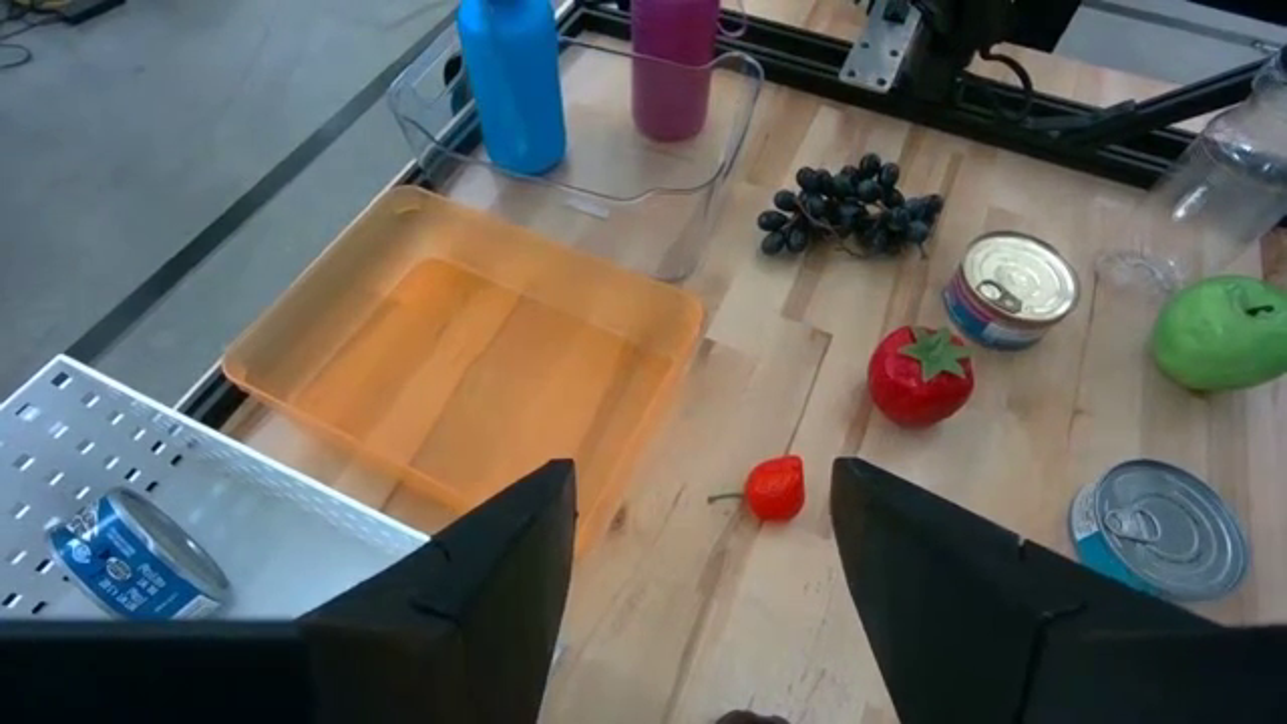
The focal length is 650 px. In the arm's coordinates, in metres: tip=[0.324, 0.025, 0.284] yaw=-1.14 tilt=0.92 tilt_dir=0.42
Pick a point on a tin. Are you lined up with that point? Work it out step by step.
Tin: pixel (1155, 529)
Where the gripper would land if lowered vertically: (657, 694)
Gap right in the image ≈ 0.298 m
Gap up in the image ≈ 0.085 m
Image right, in the arm's axes = (cos(yaw), sin(yaw)) = (cos(-1.14), sin(-1.14)) = (0.418, -0.909)
Image up, in the arm's axes = (-sin(yaw), cos(yaw)) = (0.909, 0.418)
Move = gap right × image right + gap up × image up = 0.298 × (0.418, -0.909) + 0.085 × (0.909, 0.418) = (0.202, -0.235) m
New position = tip + move = (0.324, 0.025) + (0.202, -0.235) = (0.526, -0.210) m
Length of the move = √(0.202² + (-0.235)²) = 0.310 m
Lined up (within 0.02 m)? 0.310 ≥ 0.02, so no
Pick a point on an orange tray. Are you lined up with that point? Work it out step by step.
Orange tray: pixel (475, 352)
Where the gripper would land if lowered vertically: (657, 694)
Gap right in the image ≈ -0.133 m
Gap up in the image ≈ 0.225 m
Image right, in the arm's axes = (cos(yaw), sin(yaw)) = (cos(-1.14), sin(-1.14)) = (0.418, -0.909)
Image up, in the arm's axes = (-sin(yaw), cos(yaw)) = (0.909, 0.418)
Move = gap right × image right + gap up × image up = -0.133 × (0.418, -0.909) + 0.225 × (0.909, 0.418) = (0.149, 0.215) m
New position = tip + move = (0.324, 0.025) + (0.149, 0.215) = (0.473, 0.240) m
Length of the move = √(0.149² + 0.215²) = 0.262 m
Lined up (within 0.02 m)? 0.262 ≥ 0.02, so no
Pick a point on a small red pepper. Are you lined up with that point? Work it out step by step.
Small red pepper: pixel (775, 481)
Where the gripper would land if lowered vertically: (657, 694)
Gap right in the image ≈ 0.071 m
Gap up in the image ≈ 0.114 m
Image right, in the arm's axes = (cos(yaw), sin(yaw)) = (cos(-1.14), sin(-1.14)) = (0.418, -0.909)
Image up, in the arm's axes = (-sin(yaw), cos(yaw)) = (0.909, 0.418)
Move = gap right × image right + gap up × image up = 0.071 × (0.418, -0.909) + 0.114 × (0.909, 0.418) = (0.133, -0.017) m
New position = tip + move = (0.324, 0.025) + (0.133, -0.017) = (0.457, 0.008) m
Length of the move = √(0.133² + (-0.017)²) = 0.134 m
Lined up (within 0.02 m)? 0.134 ≥ 0.02, so no
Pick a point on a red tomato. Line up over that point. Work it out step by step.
Red tomato: pixel (917, 369)
Where the gripper would land if lowered vertically: (657, 694)
Gap right in the image ≈ 0.164 m
Gap up in the image ≈ 0.180 m
Image right, in the arm's axes = (cos(yaw), sin(yaw)) = (cos(-1.14), sin(-1.14)) = (0.418, -0.909)
Image up, in the arm's axes = (-sin(yaw), cos(yaw)) = (0.909, 0.418)
Move = gap right × image right + gap up × image up = 0.164 × (0.418, -0.909) + 0.180 × (0.909, 0.418) = (0.232, -0.074) m
New position = tip + move = (0.324, 0.025) + (0.232, -0.074) = (0.556, -0.049) m
Length of the move = √(0.232² + (-0.074)²) = 0.244 m
Lined up to begin with (within 0.02 m)? 0.244 ≥ 0.02, so no
